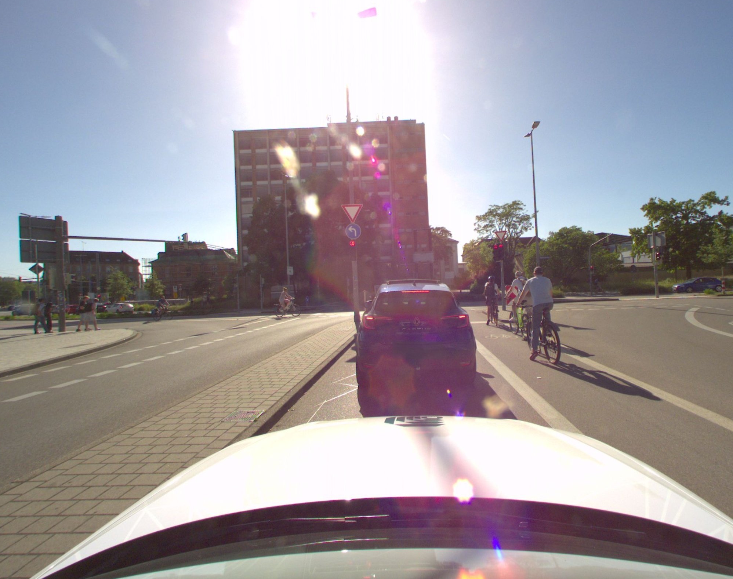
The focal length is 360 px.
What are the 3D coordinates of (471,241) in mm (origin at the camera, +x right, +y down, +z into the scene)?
(23751, -10647, 76888)

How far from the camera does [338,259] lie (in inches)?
2102

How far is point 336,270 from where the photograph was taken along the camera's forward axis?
51.8m

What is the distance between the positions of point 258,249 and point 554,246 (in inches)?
1573

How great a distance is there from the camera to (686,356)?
6251mm

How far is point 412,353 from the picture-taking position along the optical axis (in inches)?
193

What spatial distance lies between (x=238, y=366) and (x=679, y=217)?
186ft

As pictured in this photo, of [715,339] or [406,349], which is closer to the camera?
[406,349]

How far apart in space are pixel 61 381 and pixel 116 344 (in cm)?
642

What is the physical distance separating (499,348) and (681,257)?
45.7 metres

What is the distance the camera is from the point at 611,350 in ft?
23.2

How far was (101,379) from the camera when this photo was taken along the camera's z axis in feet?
24.1

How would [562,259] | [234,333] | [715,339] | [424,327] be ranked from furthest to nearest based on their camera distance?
[562,259] → [234,333] → [715,339] → [424,327]

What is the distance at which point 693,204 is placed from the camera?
40.8m

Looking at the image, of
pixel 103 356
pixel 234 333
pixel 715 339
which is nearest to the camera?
pixel 715 339

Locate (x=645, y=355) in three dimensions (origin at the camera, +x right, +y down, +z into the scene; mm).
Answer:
(5584, 1304, 6527)

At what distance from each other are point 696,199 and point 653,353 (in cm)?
5289

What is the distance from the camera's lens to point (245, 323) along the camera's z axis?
18468 millimetres

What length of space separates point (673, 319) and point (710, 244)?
126ft

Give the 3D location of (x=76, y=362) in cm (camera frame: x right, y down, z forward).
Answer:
(-706, 176, 979)

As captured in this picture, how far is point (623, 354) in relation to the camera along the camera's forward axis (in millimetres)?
6661

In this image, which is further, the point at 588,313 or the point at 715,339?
the point at 588,313
